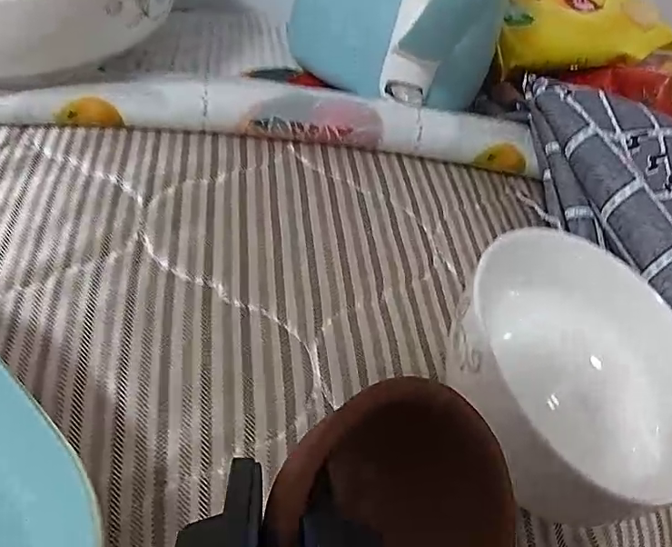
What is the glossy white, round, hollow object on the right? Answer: It is a white bowl.
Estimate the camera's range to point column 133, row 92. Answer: It's about 27.7cm away.
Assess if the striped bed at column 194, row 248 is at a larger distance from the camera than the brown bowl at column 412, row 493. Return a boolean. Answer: True
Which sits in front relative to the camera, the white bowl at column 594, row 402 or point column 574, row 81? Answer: The white bowl at column 594, row 402, it seems.
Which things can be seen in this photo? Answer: Bowls, blue container, yellow packet, cloths, pale blue dish
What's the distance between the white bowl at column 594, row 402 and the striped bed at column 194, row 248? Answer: approx 19.2cm
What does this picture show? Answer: A gripper is at a brown, rounded object on a striped quilted cloth, with white bowls and other household items around it.
